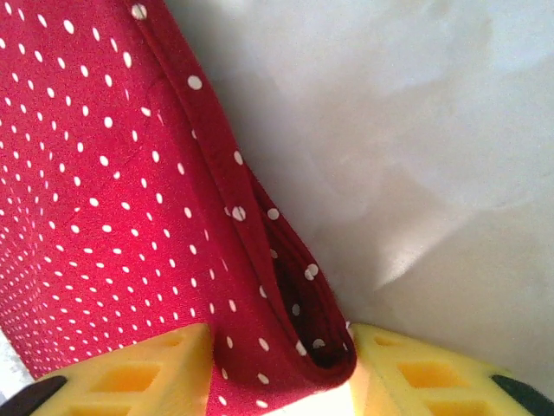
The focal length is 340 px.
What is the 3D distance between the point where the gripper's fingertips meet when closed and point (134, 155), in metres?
0.07

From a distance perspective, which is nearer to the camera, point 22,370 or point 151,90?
point 151,90

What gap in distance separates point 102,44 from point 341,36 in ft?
0.20

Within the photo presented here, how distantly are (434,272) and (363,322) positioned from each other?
2.5 cm

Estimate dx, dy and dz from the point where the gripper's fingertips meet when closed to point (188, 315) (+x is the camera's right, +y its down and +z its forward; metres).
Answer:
(-0.031, 0.000, 0.021)

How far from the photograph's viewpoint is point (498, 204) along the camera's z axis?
60 mm

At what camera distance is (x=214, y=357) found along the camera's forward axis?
0.311 feet

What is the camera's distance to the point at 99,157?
11.1cm

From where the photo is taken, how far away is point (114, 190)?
0.11 metres

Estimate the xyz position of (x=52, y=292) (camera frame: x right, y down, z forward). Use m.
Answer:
(-0.126, 0.045, 0.190)

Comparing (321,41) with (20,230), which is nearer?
(321,41)

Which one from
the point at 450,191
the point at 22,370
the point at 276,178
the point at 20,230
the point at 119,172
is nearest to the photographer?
the point at 450,191

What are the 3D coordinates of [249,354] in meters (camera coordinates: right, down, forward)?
(-0.007, 0.034, 0.081)

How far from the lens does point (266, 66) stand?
0.246 feet

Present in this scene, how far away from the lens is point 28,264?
7.86 inches

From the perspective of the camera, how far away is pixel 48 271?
0.18 meters

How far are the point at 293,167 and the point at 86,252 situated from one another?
111mm

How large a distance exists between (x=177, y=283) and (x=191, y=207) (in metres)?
0.04

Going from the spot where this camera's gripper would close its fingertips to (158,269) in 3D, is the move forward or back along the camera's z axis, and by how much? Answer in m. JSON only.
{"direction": "forward", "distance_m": 0.026}

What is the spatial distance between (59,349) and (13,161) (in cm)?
14.3

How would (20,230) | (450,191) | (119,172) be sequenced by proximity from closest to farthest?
(450,191), (119,172), (20,230)

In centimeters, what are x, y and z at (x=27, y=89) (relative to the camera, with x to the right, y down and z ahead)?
(-9.0, -4.4, 12.2)

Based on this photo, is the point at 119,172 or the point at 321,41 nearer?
the point at 321,41

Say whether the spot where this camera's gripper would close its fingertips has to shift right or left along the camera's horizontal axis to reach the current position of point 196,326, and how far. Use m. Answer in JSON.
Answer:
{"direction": "left", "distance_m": 0.021}

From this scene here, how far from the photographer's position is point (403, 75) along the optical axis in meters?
0.06

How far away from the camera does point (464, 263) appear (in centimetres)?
6.7

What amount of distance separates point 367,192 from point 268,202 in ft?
0.07
